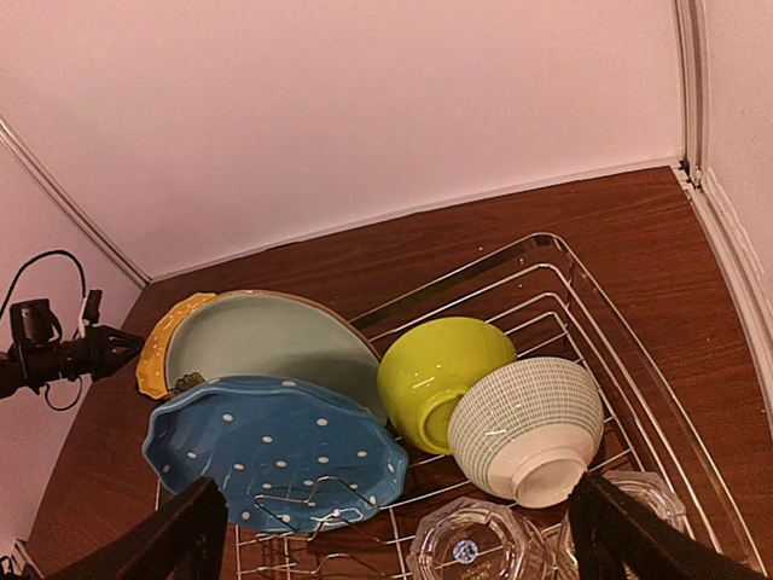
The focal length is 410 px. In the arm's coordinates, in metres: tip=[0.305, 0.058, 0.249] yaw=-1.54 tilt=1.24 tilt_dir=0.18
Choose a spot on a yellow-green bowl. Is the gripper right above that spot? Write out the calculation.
Yellow-green bowl: pixel (441, 357)
Where the gripper would land: (500, 558)
Error right in the picture ≈ -0.022 m
Error up in the picture ≈ 0.136 m
Picture right, in the arm's axes = (cos(yaw), sin(yaw)) = (cos(-1.54), sin(-1.54)) = (0.031, -1.000)
Picture up, in the arm's axes = (-sin(yaw), cos(yaw)) = (1.000, 0.031)
Move = error right × picture right + error up × picture up = -0.022 × (0.031, -1.000) + 0.136 × (1.000, 0.031) = (0.135, 0.026) m
New position = tip + move = (0.305, 0.058) + (0.135, 0.026) = (0.440, 0.084) m
Distance to move = √(0.135² + 0.026²) = 0.137 m
Lined up (within 0.02 m)? 0.137 ≥ 0.02, so no
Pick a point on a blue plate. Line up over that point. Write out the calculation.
Blue plate: pixel (267, 435)
Where the gripper would land: (500, 558)
Error right in the picture ≈ -0.142 m
Error up in the picture ≈ 0.088 m
Picture right, in the arm's axes = (cos(yaw), sin(yaw)) = (cos(-1.54), sin(-1.54)) = (0.031, -1.000)
Picture up, in the arm's axes = (-sin(yaw), cos(yaw)) = (1.000, 0.031)
Move = error right × picture right + error up × picture up = -0.142 × (0.031, -1.000) + 0.088 × (1.000, 0.031) = (0.084, 0.145) m
New position = tip + move = (0.305, 0.058) + (0.084, 0.145) = (0.389, 0.203) m
Distance to move = √(0.084² + 0.145²) = 0.168 m
Lined up already (within 0.02 m)? 0.168 ≥ 0.02, so no
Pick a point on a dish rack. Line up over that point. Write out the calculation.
Dish rack: pixel (533, 289)
Where the gripper would land: (500, 558)
Error right in the picture ≈ 0.056 m
Error up in the picture ≈ 0.267 m
Picture right, in the arm's axes = (cos(yaw), sin(yaw)) = (cos(-1.54), sin(-1.54)) = (0.031, -1.000)
Picture up, in the arm's axes = (-sin(yaw), cos(yaw)) = (1.000, 0.031)
Move = error right × picture right + error up × picture up = 0.056 × (0.031, -1.000) + 0.267 × (1.000, 0.031) = (0.269, -0.048) m
New position = tip + move = (0.305, 0.058) + (0.269, -0.048) = (0.574, 0.010) m
Distance to move = √(0.269² + (-0.048)²) = 0.273 m
Lined up already (within 0.02 m)? 0.273 ≥ 0.02, so no
